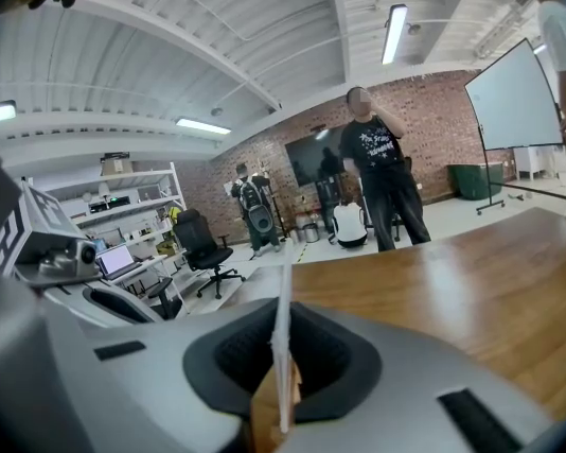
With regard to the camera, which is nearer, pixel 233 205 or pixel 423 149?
pixel 423 149

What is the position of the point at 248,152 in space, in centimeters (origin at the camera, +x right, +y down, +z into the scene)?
(-80.1, -169.9, 341.6)

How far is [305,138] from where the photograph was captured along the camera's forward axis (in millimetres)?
2158

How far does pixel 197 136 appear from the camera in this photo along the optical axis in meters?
3.066

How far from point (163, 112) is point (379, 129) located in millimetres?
3077

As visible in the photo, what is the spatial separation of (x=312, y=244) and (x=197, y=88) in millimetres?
3076

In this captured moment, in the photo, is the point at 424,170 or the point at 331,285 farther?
the point at 424,170

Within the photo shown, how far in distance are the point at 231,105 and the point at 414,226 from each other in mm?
3375

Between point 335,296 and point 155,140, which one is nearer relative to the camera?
point 335,296

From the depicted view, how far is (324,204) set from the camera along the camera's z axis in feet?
8.873

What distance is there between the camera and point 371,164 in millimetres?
968

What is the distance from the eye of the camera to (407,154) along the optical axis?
2.212 meters

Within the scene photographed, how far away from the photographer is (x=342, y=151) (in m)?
1.064

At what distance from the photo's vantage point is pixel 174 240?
2.191m

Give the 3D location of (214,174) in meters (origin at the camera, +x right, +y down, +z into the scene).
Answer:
(-1.832, -1.367, 3.958)

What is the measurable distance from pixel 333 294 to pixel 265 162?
341.5 cm

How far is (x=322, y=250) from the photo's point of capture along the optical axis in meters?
2.315
